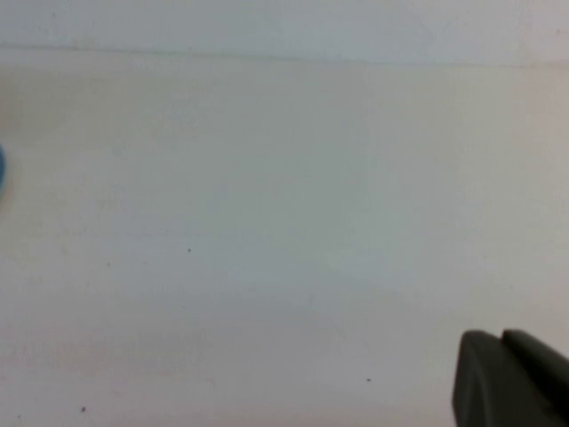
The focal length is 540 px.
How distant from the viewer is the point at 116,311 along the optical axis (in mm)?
293

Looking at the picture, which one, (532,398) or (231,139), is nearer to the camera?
(532,398)

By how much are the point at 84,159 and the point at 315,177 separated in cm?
16.6

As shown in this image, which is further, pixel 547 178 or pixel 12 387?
pixel 547 178

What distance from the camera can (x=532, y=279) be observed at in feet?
1.155

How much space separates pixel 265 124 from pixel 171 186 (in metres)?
0.112

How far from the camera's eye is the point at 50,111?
42.1cm

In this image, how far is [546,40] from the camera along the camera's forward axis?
0.565 metres

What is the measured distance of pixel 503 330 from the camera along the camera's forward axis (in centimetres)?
31.6

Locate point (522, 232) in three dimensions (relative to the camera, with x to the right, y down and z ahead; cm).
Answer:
(17.0, 0.5, 38.6)

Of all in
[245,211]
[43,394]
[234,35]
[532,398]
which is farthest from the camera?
[234,35]

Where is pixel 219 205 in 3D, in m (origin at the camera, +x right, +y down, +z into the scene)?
(-0.043, -0.014, 0.366)

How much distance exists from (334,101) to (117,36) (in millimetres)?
216

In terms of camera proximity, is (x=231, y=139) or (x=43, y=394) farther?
(x=231, y=139)

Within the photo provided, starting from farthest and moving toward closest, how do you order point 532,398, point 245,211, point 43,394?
point 245,211 → point 43,394 → point 532,398

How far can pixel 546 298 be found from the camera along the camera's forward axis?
0.342 meters

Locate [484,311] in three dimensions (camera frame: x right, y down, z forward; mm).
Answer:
(121, 52, 326)

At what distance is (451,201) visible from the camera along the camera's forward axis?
0.402 meters

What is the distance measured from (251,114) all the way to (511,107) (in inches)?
10.05

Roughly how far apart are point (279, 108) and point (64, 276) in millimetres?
238

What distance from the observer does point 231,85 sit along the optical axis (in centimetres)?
48.5

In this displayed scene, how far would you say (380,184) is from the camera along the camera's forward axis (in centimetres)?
40.7

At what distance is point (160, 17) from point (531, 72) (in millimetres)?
389
